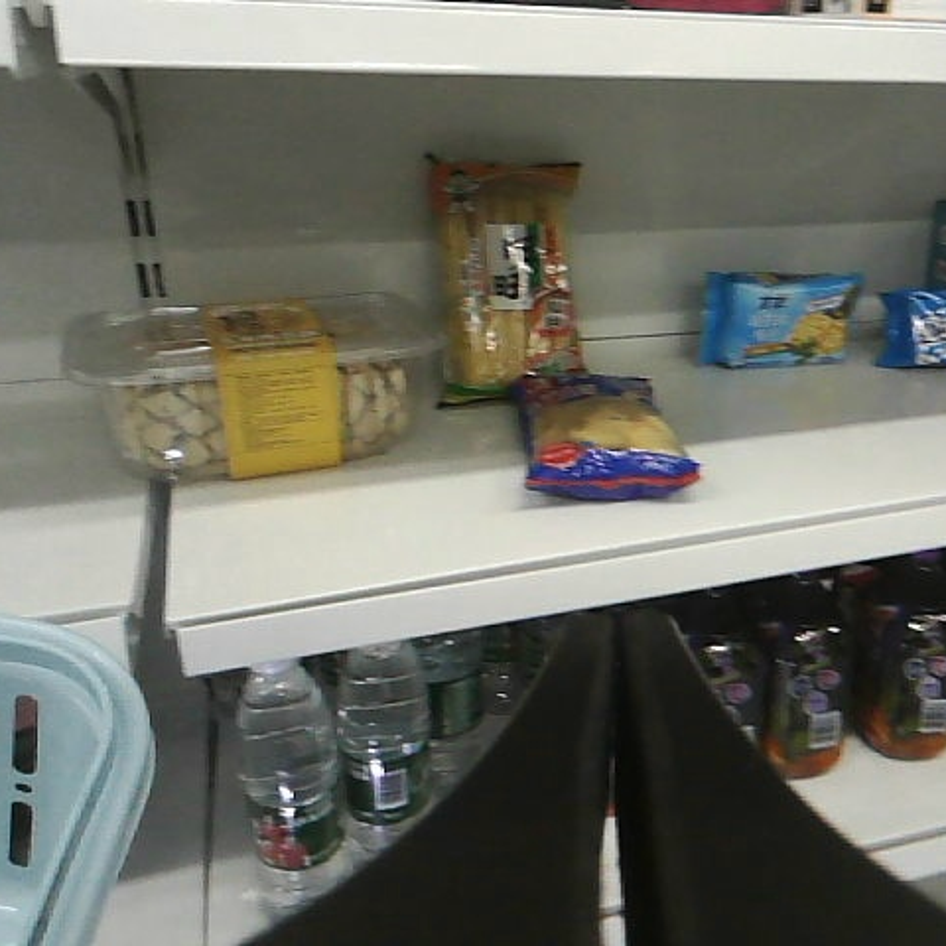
<question>Figure out whether the basket at (71, 734) lies left or right of the hand.</question>
<answer>left</answer>
<question>How far does the hand need to go straight ahead to be even with the basket at (71, 734)?</question>
<answer>205 mm</answer>
